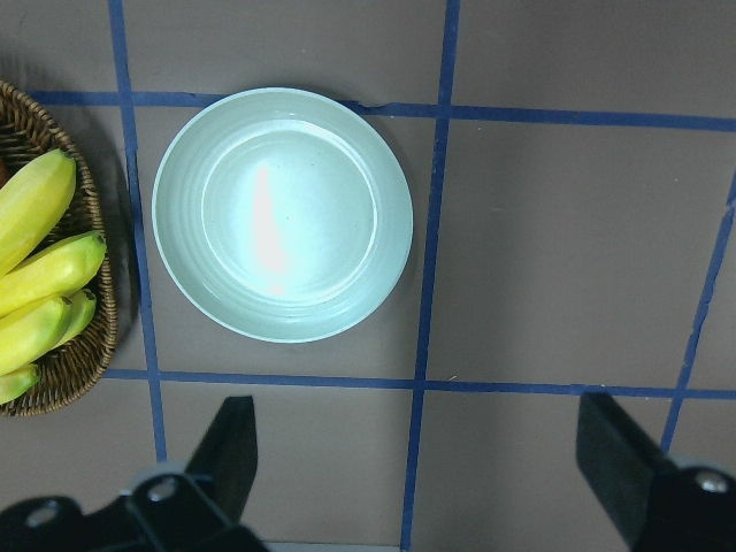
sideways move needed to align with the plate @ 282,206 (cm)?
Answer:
Left: 9.2 cm.
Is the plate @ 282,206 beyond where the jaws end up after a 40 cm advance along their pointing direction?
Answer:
No.
